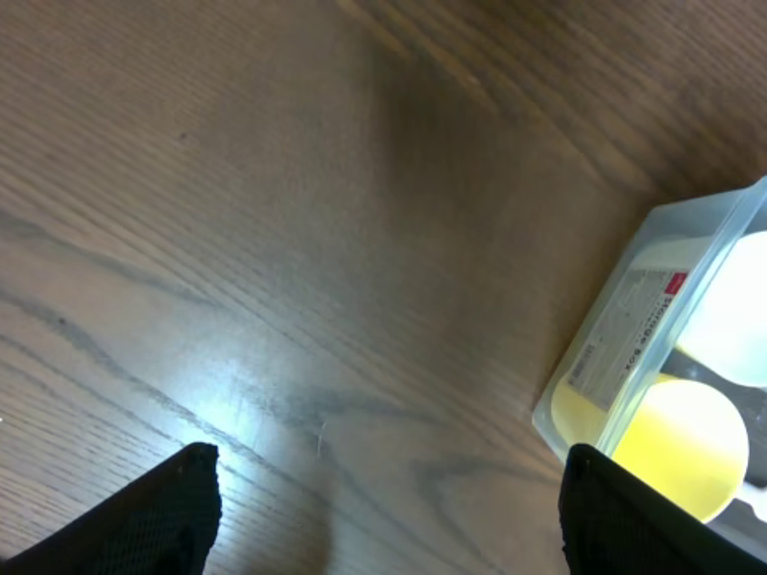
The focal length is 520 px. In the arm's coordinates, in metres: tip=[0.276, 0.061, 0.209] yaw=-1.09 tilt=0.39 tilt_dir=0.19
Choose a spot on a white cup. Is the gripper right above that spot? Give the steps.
White cup: pixel (764, 321)
Spot straight below the gripper: (338, 312)
Gap right in the picture ≈ 0.201 m
Gap up in the picture ≈ 0.007 m
Picture right, in the arm's axes = (cos(yaw), sin(yaw)) = (cos(-1.09), sin(-1.09)) = (0.462, -0.887)
Picture up, in the arm's axes = (-sin(yaw), cos(yaw)) = (0.887, 0.462)
Move = gap right · picture right + gap up · picture up = 0.201 · (0.462, -0.887) + 0.007 · (0.887, 0.462) = (0.099, -0.175) m
New position = tip + move = (0.276, 0.061) + (0.099, -0.175) = (0.375, -0.114) m
Length of the move = √(0.099² + (-0.175)²) = 0.201 m
Lined up (within 0.02 m)? 0.201 ≥ 0.02, so no
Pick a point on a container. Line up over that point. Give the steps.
Container: pixel (619, 353)
Spot straight below the gripper: (338, 312)
Gap right in the picture ≈ 0.141 m
Gap up in the picture ≈ -0.013 m
Picture right, in the arm's axes = (cos(yaw), sin(yaw)) = (cos(-1.09), sin(-1.09)) = (0.462, -0.887)
Picture up, in the arm's axes = (-sin(yaw), cos(yaw)) = (0.887, 0.462)
Move = gap right · picture right + gap up · picture up = 0.141 · (0.462, -0.887) + (-0.013) · (0.887, 0.462) = (0.054, -0.131) m
New position = tip + move = (0.276, 0.061) + (0.054, -0.131) = (0.330, -0.070) m
Length of the move = √(0.054² + (-0.131)²) = 0.142 m
Already lined up (within 0.02 m)? 0.142 ≥ 0.02, so no
